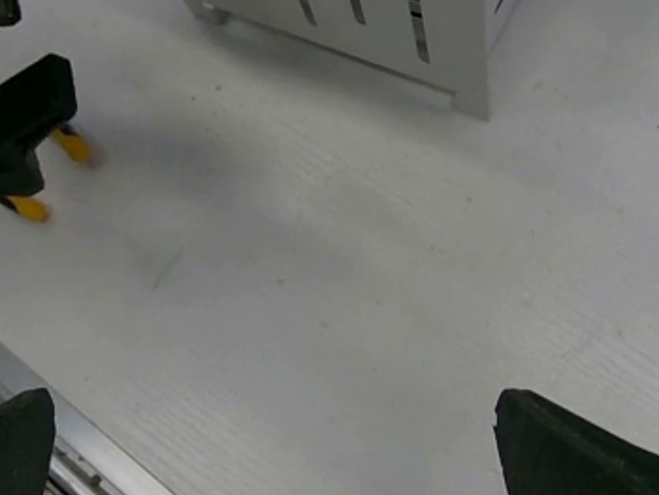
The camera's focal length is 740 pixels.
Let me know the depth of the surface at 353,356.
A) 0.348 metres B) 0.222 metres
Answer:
A
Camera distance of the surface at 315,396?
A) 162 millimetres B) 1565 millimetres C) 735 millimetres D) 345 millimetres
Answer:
D
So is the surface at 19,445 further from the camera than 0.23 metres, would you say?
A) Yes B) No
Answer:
B
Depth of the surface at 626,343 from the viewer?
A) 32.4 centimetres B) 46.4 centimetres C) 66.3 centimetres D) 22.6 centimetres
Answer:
A
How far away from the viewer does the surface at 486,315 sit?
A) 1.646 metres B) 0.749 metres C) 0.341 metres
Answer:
C
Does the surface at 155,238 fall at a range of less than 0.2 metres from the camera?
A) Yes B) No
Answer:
B
